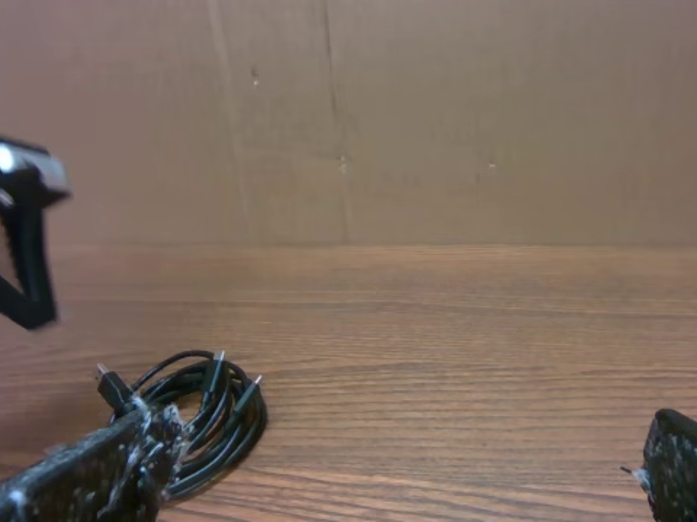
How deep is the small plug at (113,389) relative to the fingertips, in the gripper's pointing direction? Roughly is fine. 19cm
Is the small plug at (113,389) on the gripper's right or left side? left
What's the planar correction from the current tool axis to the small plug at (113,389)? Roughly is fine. 22cm to the left, then 15cm down
